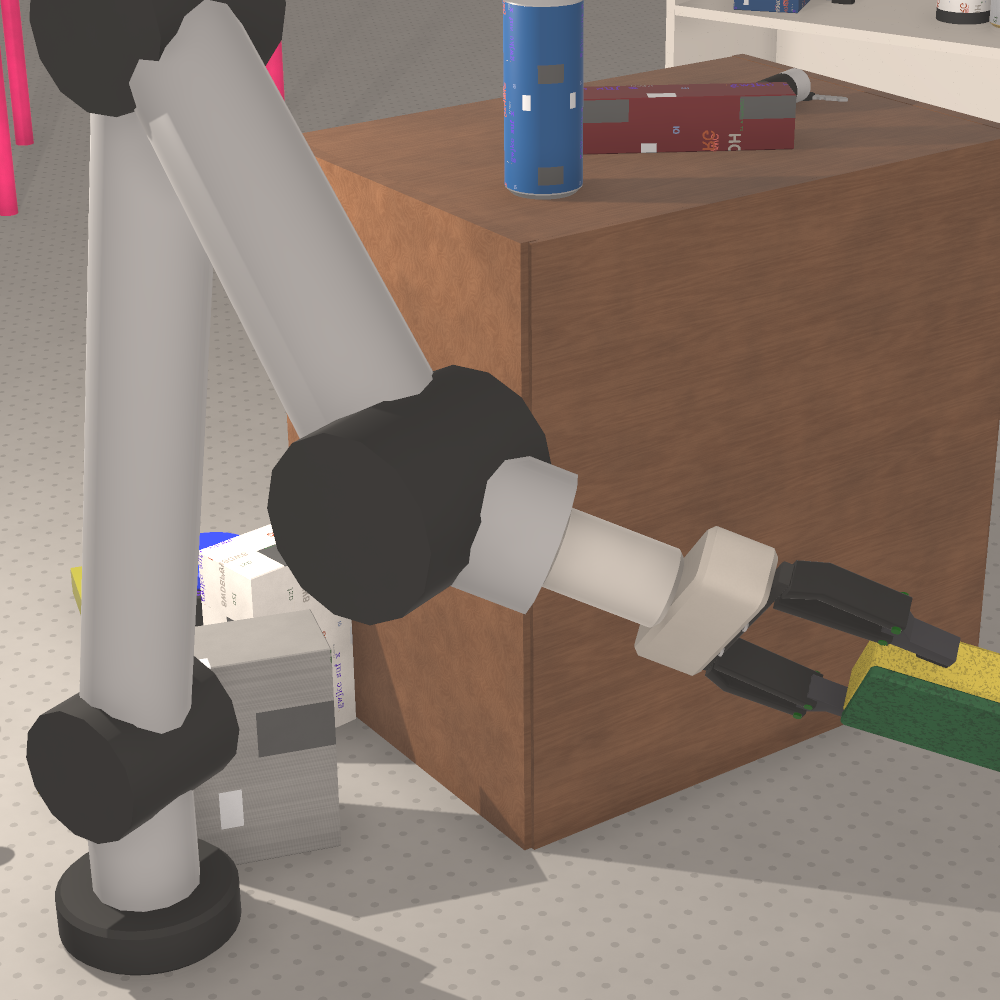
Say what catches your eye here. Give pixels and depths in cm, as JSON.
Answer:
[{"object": "box", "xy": [274, 739], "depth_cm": 147.4}]

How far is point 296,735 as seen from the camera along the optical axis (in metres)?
1.479

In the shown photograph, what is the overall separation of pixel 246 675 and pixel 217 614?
0.589 feet

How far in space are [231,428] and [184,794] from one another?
35.54 inches

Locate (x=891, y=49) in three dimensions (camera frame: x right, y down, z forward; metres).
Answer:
(0.550, -0.633, 2.979)

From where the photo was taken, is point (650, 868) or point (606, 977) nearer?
point (606, 977)

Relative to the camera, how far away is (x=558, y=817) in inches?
59.96

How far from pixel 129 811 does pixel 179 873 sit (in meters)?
0.089

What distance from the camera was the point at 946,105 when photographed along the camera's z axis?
9.703 feet

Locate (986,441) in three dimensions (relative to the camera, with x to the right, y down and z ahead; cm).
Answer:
(38.0, -4.6, 165.8)

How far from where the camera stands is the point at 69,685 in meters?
1.745

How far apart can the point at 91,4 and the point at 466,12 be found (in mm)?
3160

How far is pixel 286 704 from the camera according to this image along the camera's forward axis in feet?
4.811

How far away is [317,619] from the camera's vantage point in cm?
162.8

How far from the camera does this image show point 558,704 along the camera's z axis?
148.4 cm

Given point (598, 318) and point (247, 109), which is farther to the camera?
point (598, 318)

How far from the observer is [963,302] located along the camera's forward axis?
1587mm

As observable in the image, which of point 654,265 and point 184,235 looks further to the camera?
point 654,265
